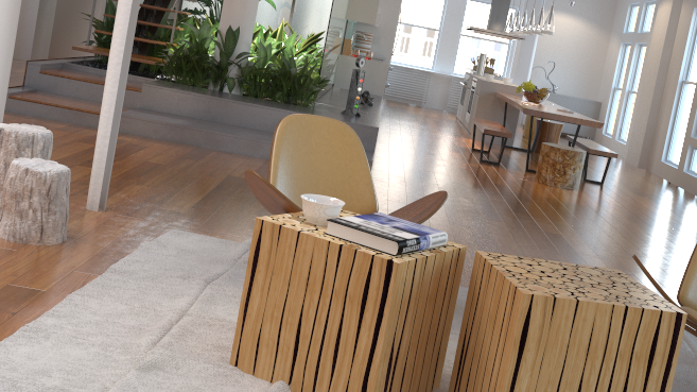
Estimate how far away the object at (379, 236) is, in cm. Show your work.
Edge pixels: (330, 218), (437, 247)
Actual size: about 36.6 cm
Apparent size = sqrt((437 - 330)^2 + (247 - 218)^2) = 111 px
Focal length: about 940 px
Depth = focal length * actual size / apparent size = 940 * 36.6 / 111 = 309.9 cm
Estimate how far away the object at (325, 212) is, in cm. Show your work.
Edge pixels: (302, 205), (344, 205)
Actual size: about 14.3 cm
Apparent size = 344 - 302 = 42 px
Depth = focal length * actual size / apparent size = 940 * 14.3 / 42 = 320.0 cm
